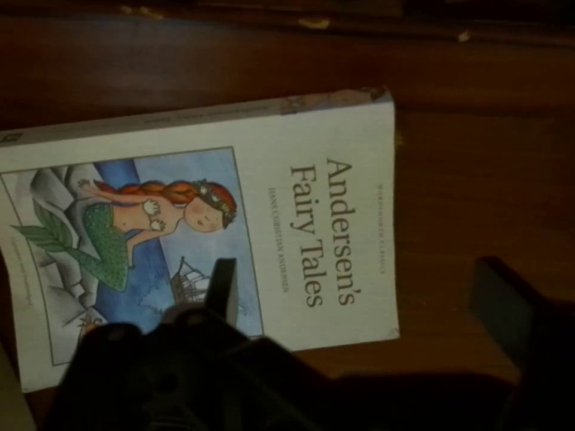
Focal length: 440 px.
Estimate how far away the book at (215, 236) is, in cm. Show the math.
Actual size ≈ 19.9 cm
Edge pixels: (5, 262), (392, 216)
Size in pixels = sqrt((392 - 5)^2 + (262 - 216)^2) = 390 px
Distance from the camera = focal length * actual size / size in pixels = 440 * 19.9 / 390 = 22.5 cm
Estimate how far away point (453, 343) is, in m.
0.295
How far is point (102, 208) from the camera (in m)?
0.214
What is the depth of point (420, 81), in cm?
20.7
